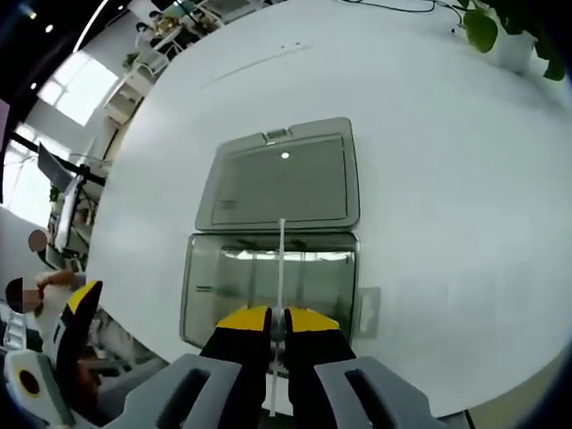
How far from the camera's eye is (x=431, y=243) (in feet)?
0.49

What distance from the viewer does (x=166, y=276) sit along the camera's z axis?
0.836 ft

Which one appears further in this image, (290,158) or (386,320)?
(290,158)

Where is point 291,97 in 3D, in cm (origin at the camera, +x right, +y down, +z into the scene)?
(1.0, -16.9, 26.4)

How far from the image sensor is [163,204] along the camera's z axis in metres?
0.30

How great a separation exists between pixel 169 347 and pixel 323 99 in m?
0.41

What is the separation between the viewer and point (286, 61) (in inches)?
12.04

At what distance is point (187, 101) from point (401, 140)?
46.8 cm

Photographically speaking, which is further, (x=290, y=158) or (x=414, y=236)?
(x=290, y=158)

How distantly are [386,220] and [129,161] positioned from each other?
62.3cm

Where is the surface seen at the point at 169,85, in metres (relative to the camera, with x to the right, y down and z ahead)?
(-0.405, -0.457, 0.538)

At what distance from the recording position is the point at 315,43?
0.981 feet

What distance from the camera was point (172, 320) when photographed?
9.00 inches

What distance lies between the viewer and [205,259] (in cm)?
20.6

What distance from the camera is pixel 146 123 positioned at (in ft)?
1.62

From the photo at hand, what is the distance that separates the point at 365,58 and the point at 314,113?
152 mm

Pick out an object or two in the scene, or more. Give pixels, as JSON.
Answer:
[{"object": "divider", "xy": [282, 260]}]

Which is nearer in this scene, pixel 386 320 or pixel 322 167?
pixel 386 320
